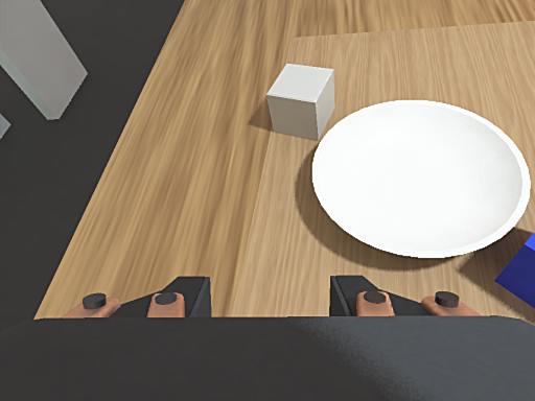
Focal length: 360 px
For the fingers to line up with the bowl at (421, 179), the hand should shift 8.1 cm right.
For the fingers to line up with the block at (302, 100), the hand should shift 1.9 cm right.
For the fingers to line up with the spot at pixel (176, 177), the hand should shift 5.9 cm left.
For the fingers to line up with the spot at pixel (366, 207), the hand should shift 5.0 cm right.
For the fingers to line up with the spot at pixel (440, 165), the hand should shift 9.2 cm right.
